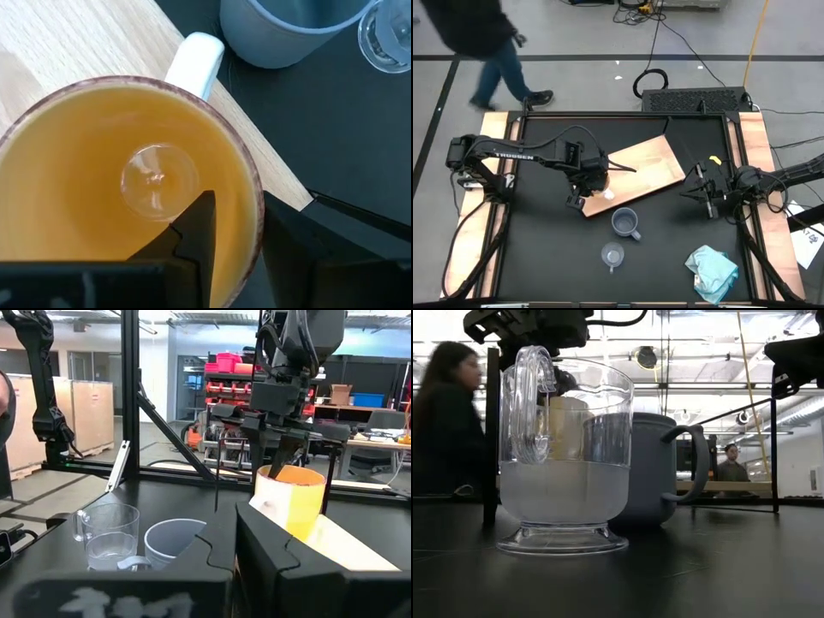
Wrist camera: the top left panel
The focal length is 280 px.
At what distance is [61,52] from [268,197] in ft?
0.560

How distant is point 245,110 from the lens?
0.242 m

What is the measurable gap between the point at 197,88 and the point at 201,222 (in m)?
0.060

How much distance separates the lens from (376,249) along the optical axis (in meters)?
0.254

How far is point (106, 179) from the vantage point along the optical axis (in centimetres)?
15.3

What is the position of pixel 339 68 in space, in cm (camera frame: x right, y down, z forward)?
(12.1, -7.7, 24.6)

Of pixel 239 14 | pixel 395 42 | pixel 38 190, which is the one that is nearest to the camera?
pixel 38 190

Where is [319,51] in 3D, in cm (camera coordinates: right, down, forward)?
(10.2, -9.1, 24.4)

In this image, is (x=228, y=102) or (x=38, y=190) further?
(x=228, y=102)

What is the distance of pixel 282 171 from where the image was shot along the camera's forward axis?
0.199 metres

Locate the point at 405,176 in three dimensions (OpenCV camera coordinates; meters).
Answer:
(0.188, 0.021, 0.254)

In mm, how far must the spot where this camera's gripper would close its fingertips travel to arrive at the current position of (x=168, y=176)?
70

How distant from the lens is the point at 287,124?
0.245m

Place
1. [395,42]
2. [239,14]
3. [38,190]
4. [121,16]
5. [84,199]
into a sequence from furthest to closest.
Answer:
[395,42] > [121,16] > [239,14] > [84,199] > [38,190]

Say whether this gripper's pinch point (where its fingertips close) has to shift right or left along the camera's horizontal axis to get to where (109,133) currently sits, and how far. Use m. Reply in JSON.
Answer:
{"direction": "left", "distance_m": 0.057}

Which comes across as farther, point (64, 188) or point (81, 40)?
point (81, 40)

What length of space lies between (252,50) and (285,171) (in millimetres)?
91

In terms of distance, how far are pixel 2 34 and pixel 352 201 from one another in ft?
0.997

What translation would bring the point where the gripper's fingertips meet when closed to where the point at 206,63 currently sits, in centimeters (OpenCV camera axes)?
(-1.2, -5.9, 0.8)

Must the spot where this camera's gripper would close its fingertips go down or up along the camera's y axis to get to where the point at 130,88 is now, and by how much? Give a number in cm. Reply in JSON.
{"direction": "up", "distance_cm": 4.2}

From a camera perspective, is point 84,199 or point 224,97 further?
point 224,97

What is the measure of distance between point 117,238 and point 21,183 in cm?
5.7

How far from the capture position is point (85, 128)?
115mm

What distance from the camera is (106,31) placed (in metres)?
0.188

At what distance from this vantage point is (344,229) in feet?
0.827

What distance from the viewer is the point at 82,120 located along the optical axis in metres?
0.108

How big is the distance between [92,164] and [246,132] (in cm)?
10.4
